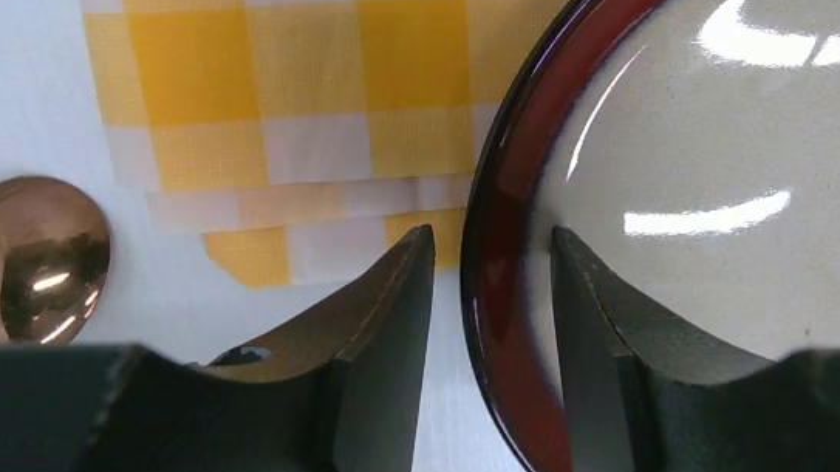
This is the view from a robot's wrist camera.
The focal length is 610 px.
To line the gripper up with the copper spoon at 51,226, it needs to move 4.3 inches to the left.
The gripper's remaining advance to be level with the plate at 749,110 is 0.8 inches.
The plate at 749,110 is positioned to the gripper's right.
To be level with the copper spoon at 51,226, the gripper must still advance 0.4 inches.
